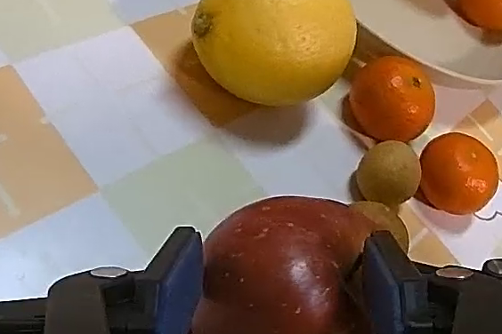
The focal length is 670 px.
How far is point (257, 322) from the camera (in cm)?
14.3
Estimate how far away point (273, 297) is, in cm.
14.2
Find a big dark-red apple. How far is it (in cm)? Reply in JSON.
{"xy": [290, 310], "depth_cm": 14.1}
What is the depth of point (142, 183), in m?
0.22
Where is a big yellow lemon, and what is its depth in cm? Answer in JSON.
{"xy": [274, 30], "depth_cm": 23.3}
